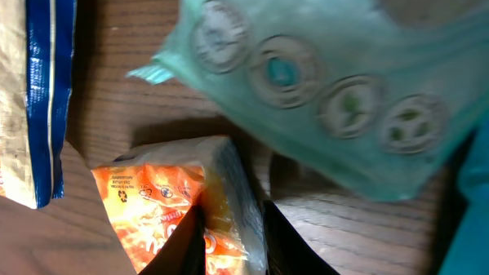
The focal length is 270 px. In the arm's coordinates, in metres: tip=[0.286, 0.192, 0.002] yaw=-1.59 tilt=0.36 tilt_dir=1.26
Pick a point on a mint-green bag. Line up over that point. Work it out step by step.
Mint-green bag: at (348, 77)
Where the gripper would land: (224, 226)
Gap right in the picture ≈ 0.032 m
Gap up in the picture ≈ 0.057 m
Picture right, in the arm's axes = (cos(yaw), sin(yaw)) = (cos(-1.59), sin(-1.59)) = (-0.019, -1.000)
Picture up, in the arm's axes = (-sin(yaw), cos(yaw)) = (1.000, -0.019)
Move = gap right × picture right + gap up × picture up = 0.032 × (-0.019, -1.000) + 0.057 × (1.000, -0.019) = (0.056, -0.033) m
Goal = tip + move = (0.286, 0.192) + (0.056, -0.033) = (0.342, 0.159) m
Length of the move = √(0.056² + (-0.033)²) = 0.065 m
Lined up before moving (within 0.02 m)? 0.065 ≥ 0.02, so no
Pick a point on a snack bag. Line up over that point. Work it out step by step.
Snack bag: at (171, 175)
Where the gripper would land: (224, 226)
Gap right in the picture ≈ -0.015 m
Gap up in the picture ≈ 0.021 m
Picture right, in the arm's axes = (cos(yaw), sin(yaw)) = (cos(-1.59), sin(-1.59)) = (-0.019, -1.000)
Picture up, in the arm's axes = (-sin(yaw), cos(yaw)) = (1.000, -0.019)
Move = gap right × picture right + gap up × picture up = -0.015 × (-0.019, -1.000) + 0.021 × (1.000, -0.019) = (0.021, 0.015) m
Goal = tip + move = (0.286, 0.192) + (0.021, 0.015) = (0.307, 0.207) m
Length of the move = √(0.021² + 0.015²) = 0.026 m
Lined up before moving (within 0.02 m)? 0.026 ≥ 0.02, so no
